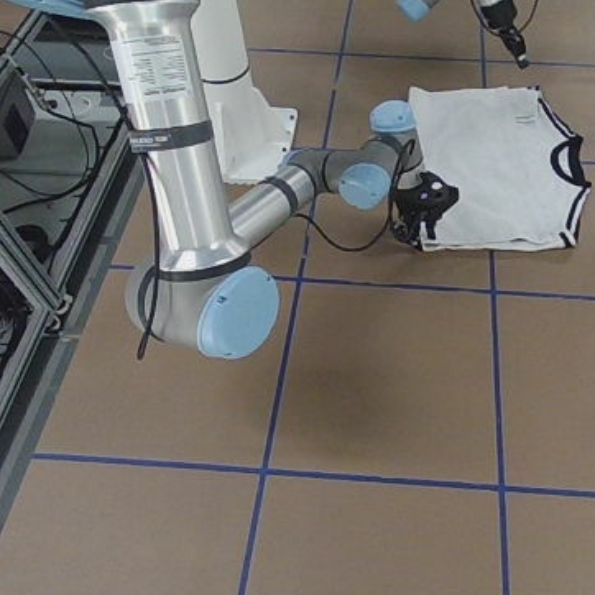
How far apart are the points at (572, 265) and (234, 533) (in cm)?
83.8
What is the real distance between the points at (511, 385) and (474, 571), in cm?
33.3
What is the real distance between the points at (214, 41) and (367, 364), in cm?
70.1
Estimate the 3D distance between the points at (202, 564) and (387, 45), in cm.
142.6
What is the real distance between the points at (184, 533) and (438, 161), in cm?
96.3
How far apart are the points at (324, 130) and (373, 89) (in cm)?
20.6
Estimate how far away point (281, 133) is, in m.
1.460
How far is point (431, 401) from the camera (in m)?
1.095
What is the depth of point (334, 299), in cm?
122.4
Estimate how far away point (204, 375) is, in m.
1.126
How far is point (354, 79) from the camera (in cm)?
164.5
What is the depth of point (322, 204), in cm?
137.8
